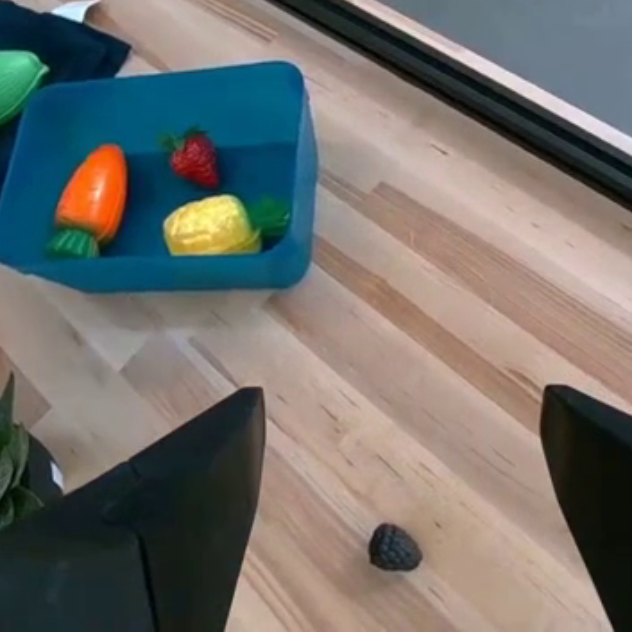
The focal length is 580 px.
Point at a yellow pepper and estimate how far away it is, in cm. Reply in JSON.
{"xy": [210, 222], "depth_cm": 33.6}
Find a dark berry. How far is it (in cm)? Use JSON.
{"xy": [392, 550], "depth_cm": 28.9}
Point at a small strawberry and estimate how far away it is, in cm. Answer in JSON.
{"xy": [194, 151], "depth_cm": 37.7}
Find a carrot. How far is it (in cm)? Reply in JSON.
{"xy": [90, 208], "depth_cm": 37.2}
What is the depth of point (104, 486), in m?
0.068
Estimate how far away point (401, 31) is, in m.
0.397
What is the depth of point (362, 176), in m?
0.384
